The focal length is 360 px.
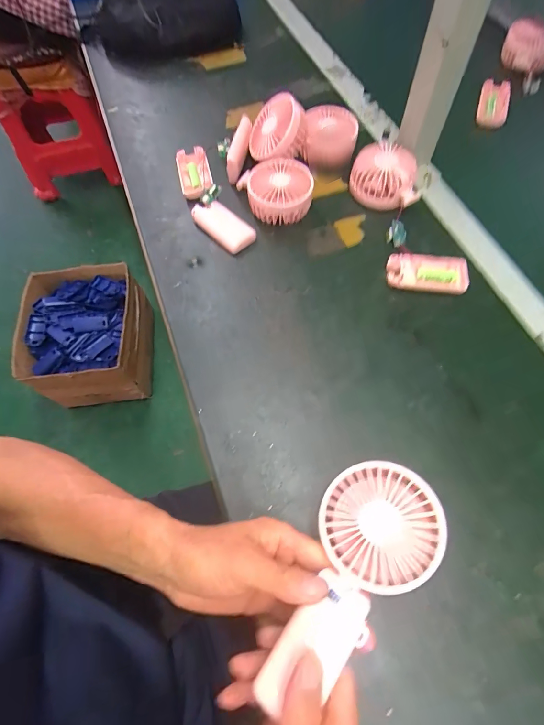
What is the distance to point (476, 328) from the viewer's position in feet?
1.38

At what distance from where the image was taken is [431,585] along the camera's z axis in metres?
0.32

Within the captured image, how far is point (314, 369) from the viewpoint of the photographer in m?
0.41

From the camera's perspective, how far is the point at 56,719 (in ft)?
0.81

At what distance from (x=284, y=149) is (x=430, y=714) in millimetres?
624

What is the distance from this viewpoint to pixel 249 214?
53.2 cm

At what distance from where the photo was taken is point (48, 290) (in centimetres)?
106.0

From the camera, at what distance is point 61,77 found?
3.776ft

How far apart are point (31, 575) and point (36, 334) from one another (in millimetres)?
896

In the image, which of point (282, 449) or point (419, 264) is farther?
point (419, 264)

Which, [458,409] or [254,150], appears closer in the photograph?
[458,409]

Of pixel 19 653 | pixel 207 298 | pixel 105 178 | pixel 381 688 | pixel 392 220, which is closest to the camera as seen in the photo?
pixel 19 653

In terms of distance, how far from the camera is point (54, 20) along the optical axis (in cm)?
96.7

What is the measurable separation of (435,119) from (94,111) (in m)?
1.24

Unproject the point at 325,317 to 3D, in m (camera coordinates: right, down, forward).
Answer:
(0.064, -0.054, 0.437)

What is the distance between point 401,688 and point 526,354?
34.5 cm

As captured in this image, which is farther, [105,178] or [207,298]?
[105,178]

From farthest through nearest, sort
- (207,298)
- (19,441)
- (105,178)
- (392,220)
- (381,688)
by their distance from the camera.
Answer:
(105,178) → (392,220) → (207,298) → (19,441) → (381,688)

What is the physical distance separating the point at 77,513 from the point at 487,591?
14.35 inches

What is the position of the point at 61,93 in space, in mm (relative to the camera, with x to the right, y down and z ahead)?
(-703, -899, 1213)

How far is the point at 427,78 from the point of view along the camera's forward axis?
0.45 m

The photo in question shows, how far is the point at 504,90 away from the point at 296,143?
0.42m

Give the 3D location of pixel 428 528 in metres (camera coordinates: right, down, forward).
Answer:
(0.111, 0.118, 0.259)
